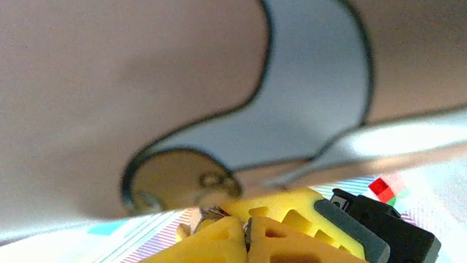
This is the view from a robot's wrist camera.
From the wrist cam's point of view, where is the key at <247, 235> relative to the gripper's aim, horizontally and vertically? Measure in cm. left 0.0 cm, up 1.2 cm
